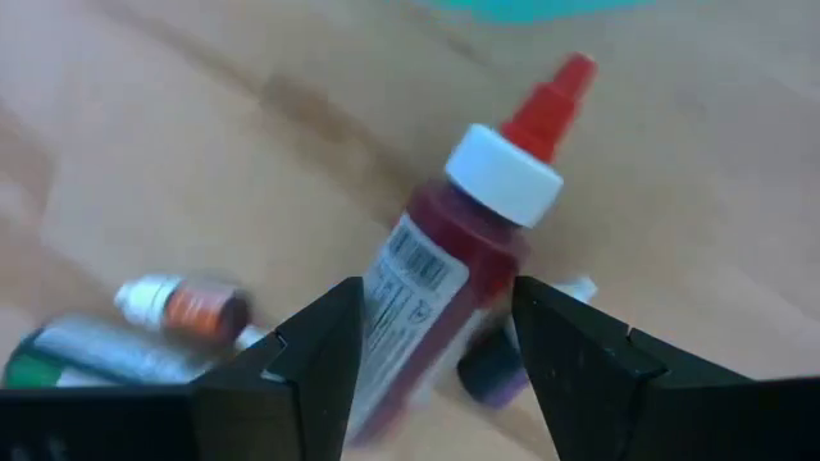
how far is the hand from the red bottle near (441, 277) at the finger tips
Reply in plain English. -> The distance from the fingertips to the red bottle near (441, 277) is 2.5 centimeters.
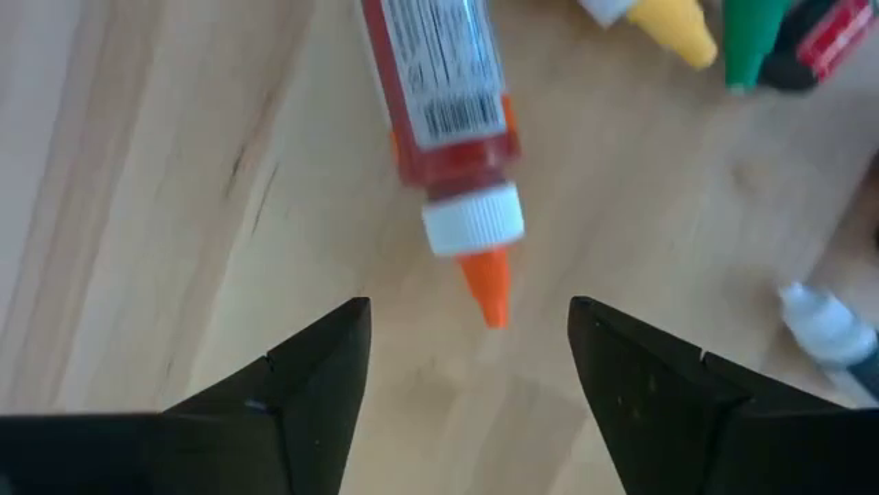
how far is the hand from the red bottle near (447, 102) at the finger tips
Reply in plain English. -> The distance from the fingertips to the red bottle near (447, 102) is 5.4 centimeters.
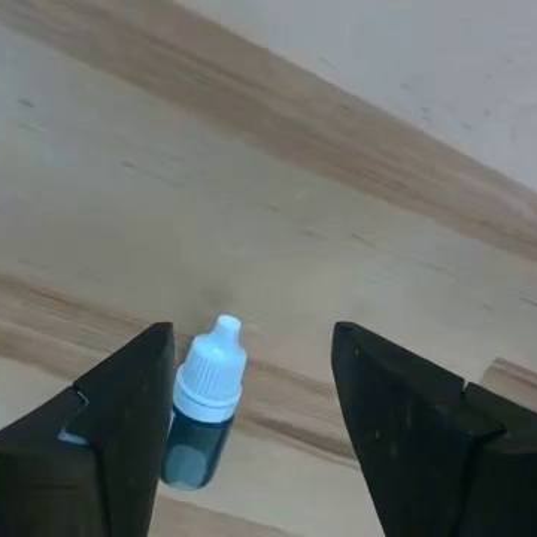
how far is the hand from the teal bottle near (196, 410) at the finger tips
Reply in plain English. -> The distance from the fingertips to the teal bottle near (196, 410) is 2.6 centimeters.
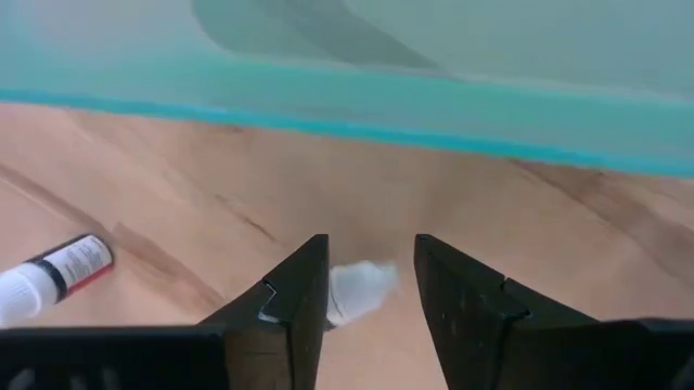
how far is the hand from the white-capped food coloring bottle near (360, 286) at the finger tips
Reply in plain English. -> The distance from the fingertips to the white-capped food coloring bottle near (360, 286) is 1.8 centimeters.
